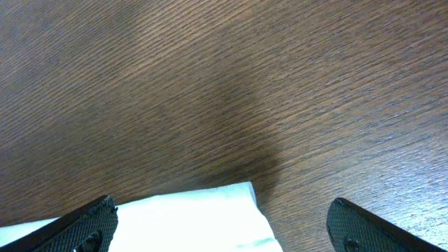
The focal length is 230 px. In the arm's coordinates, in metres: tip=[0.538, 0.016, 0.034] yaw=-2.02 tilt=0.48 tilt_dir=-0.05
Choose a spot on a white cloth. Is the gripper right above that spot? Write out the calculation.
White cloth: pixel (208, 220)
Going straight down, the gripper lands at: (235, 185)
Gap right in the picture ≈ -0.017 m
Gap up in the picture ≈ -0.023 m
Picture right, in the arm's axes = (cos(yaw), sin(yaw)) = (cos(-2.02), sin(-2.02)) = (-0.434, -0.901)
Picture up, in the arm's axes = (-sin(yaw), cos(yaw)) = (0.901, -0.434)
Move = gap right × picture right + gap up × picture up = -0.017 × (-0.434, -0.901) + (-0.023) × (0.901, -0.434) = (-0.013, 0.025) m
Goal = tip + move = (0.538, 0.016) + (-0.013, 0.025) = (0.525, 0.041) m
Length of the move = √((-0.013)² + 0.025²) = 0.028 m
Lined up (within 0.02 m)? 0.028 ≥ 0.02, so no
